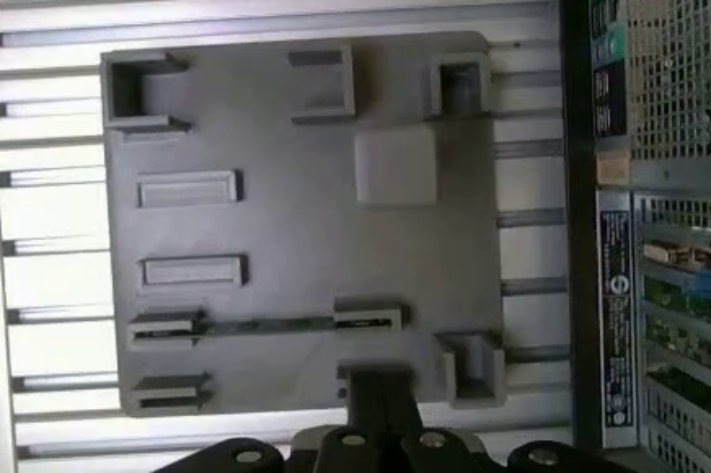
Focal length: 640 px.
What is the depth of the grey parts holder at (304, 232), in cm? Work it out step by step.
Real span ≈ 21.5 cm
Opposite edges: (111, 237), (494, 218)
Span in the image = sqrt((494 - 111)^2 + (237 - 218)^2) = 383 px
Depth = focal length * real span / span in the image = 640 * 21.5 / 383 = 35.9 cm
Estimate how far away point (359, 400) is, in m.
0.129
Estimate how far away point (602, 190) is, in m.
0.346
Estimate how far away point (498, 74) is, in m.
0.365
